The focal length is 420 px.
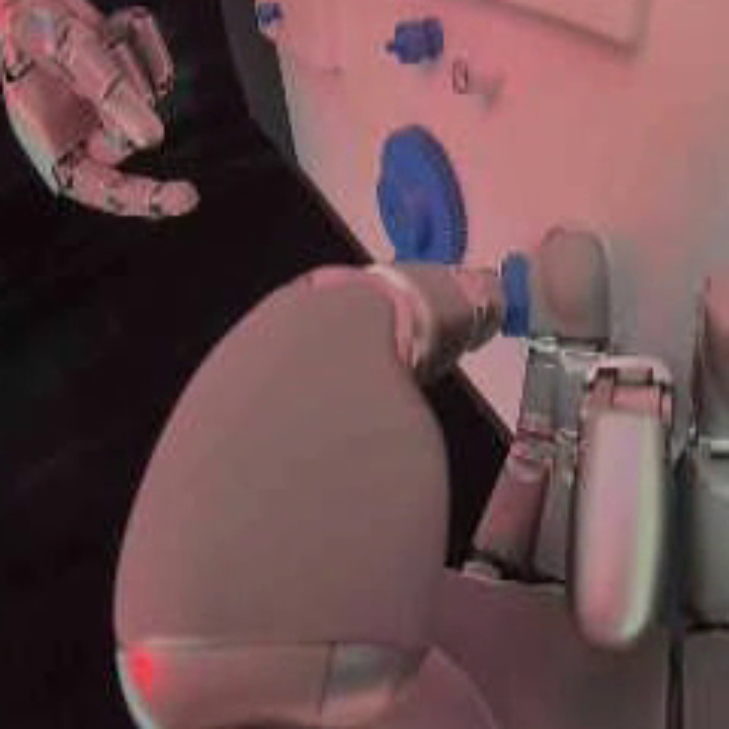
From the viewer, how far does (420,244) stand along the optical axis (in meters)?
0.185

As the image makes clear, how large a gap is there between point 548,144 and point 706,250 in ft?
0.181

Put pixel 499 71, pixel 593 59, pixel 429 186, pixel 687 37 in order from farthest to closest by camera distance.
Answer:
pixel 429 186 > pixel 499 71 > pixel 593 59 > pixel 687 37

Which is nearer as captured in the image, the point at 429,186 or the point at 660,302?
the point at 660,302

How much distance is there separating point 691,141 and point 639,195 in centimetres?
2.1

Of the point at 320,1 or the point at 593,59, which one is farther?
the point at 320,1

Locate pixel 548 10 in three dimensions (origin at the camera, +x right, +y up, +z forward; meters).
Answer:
(0.043, 0.072, 0.079)

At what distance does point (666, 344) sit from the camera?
0.097 m

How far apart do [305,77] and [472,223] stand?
189mm

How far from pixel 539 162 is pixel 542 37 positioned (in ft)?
0.109

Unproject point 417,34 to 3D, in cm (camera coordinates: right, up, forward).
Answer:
(1.6, 9.6, 12.8)

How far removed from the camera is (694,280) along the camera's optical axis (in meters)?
0.081

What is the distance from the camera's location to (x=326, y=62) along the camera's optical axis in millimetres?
209

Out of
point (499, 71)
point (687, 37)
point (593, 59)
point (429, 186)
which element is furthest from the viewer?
point (429, 186)

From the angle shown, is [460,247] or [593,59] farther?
[460,247]

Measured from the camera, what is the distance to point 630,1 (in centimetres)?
6.0

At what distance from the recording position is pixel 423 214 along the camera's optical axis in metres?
0.173

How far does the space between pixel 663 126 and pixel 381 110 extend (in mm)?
153

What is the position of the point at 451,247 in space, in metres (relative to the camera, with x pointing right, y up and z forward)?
(0.037, 0.041, 0.170)

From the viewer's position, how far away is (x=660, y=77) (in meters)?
0.066

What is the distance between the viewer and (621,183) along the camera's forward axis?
0.297 feet

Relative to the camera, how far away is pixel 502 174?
13.4 cm

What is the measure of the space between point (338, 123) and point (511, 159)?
15.9cm
